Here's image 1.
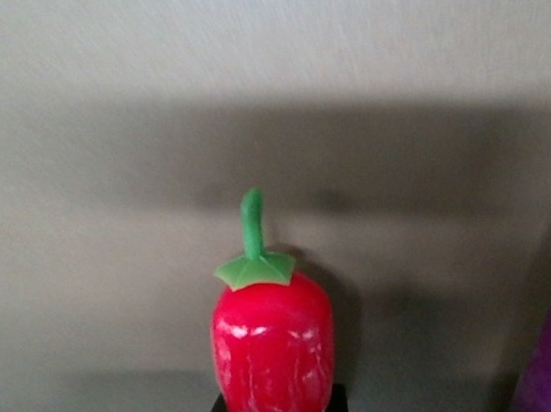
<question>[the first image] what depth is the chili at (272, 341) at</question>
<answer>Depth: 12.3 centimetres.</answer>
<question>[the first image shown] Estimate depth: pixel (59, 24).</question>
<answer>Roughly 13.0 centimetres from the viewpoint.</answer>
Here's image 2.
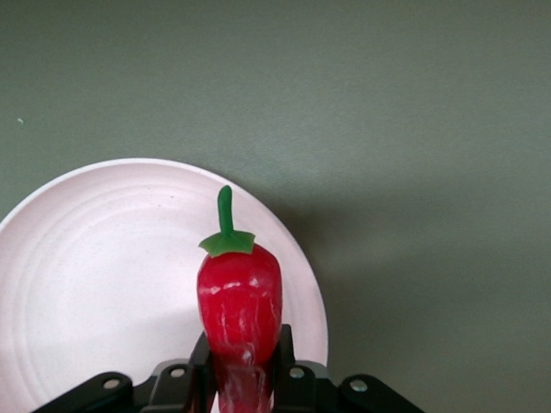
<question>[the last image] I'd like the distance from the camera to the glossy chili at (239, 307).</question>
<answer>I'd say 12.5 centimetres.</answer>
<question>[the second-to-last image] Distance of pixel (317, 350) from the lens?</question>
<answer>The camera is 12.7 centimetres from pixel (317, 350).</answer>
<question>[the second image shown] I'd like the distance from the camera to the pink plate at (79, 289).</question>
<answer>Its depth is about 21.5 centimetres.</answer>
